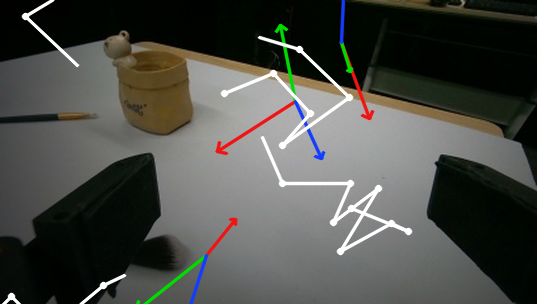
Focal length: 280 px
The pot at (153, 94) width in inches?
About 3.1 inches.
